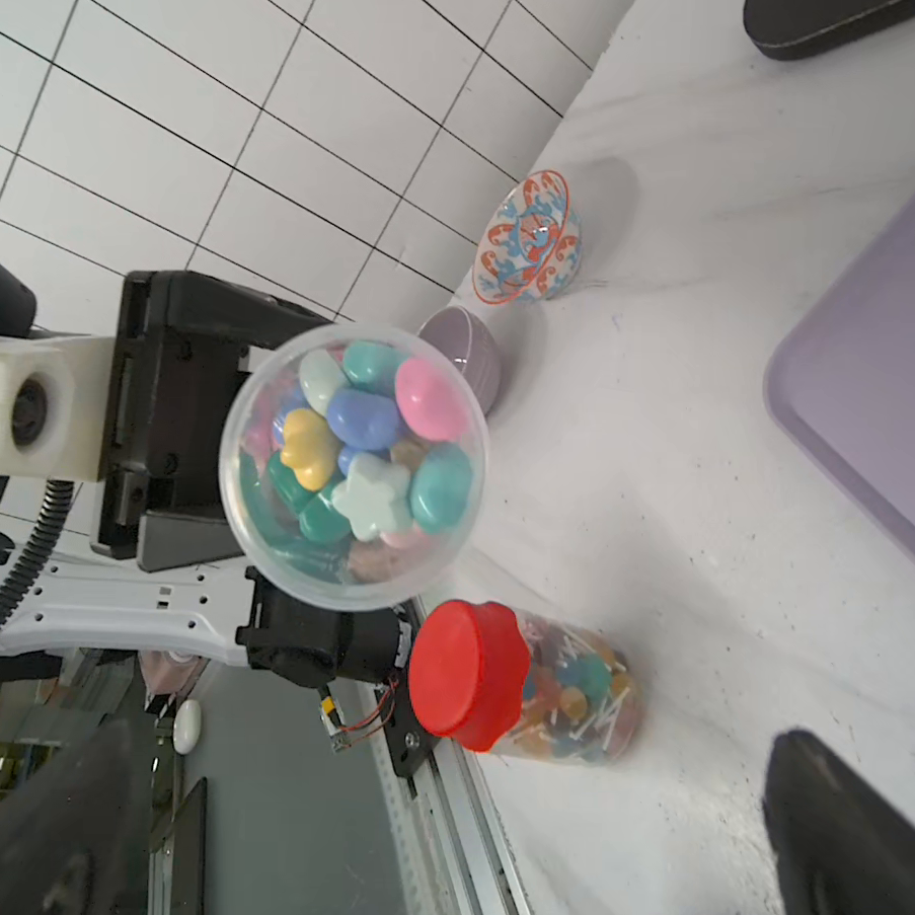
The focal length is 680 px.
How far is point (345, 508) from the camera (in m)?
0.178
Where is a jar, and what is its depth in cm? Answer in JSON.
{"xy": [522, 685], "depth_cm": 35.8}
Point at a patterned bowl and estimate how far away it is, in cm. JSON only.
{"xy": [536, 204], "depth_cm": 62.9}
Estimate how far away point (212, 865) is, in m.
0.753
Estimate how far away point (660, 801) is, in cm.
38.0
